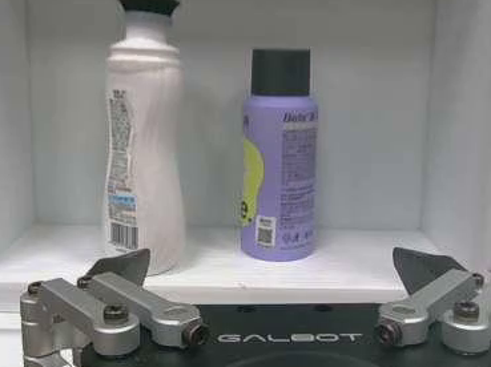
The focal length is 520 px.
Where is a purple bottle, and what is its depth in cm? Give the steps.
Pixel: (278, 154)
Opposite edges: (277, 261), (280, 50)
Apparent size = √((280 − 277)² + (261 − 50)²) = 211 px
Real size ≈ 12.0 cm
Distance = focal length × real size ÷ apparent size = 520 × 12.0 ÷ 211 = 29.6 cm
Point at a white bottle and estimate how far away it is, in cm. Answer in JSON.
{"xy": [144, 160], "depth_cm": 26.9}
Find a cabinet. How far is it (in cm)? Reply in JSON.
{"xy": [218, 270], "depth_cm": 28.9}
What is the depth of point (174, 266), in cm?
28.6
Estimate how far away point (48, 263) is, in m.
0.294
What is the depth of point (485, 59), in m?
0.259
